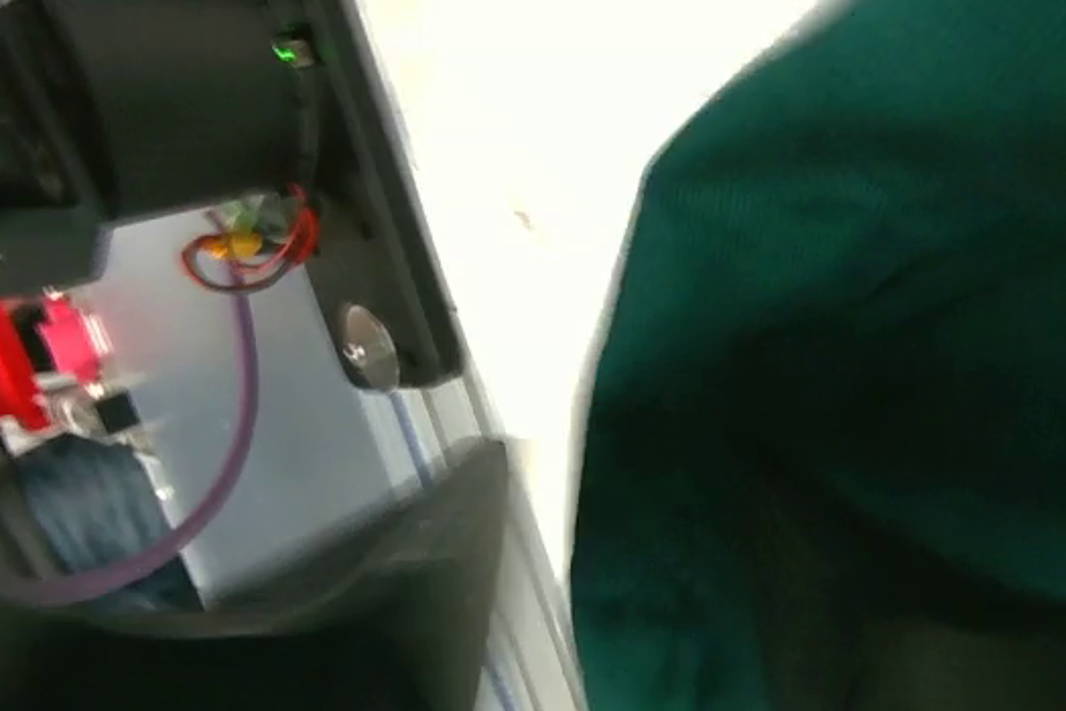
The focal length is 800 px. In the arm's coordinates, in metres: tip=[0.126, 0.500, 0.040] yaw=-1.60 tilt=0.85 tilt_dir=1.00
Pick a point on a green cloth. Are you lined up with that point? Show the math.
Green cloth: at (949, 269)
Where the gripper would land if lowered vertically: (607, 439)
Offset right in the image ≈ 0.051 m
Offset up in the image ≈ 0.045 m
Image right, in the arm's axes = (cos(yaw), sin(yaw)) = (cos(-1.60), sin(-1.60)) = (-0.029, -1.000)
Image up, in the arm's axes = (-sin(yaw), cos(yaw)) = (1.000, -0.029)
Move = offset right * image right + offset up * image up = 0.051 * (-0.029, -1.000) + 0.045 * (1.000, -0.029) = (0.044, -0.052) m
Target = tip + move = (0.126, 0.500) + (0.044, -0.052) = (0.170, 0.448) m
Distance to move = sqrt(0.044^2 + (-0.052)^2) = 0.068 m
Lined up (within 0.02 m)? 0.068 >= 0.02, so no
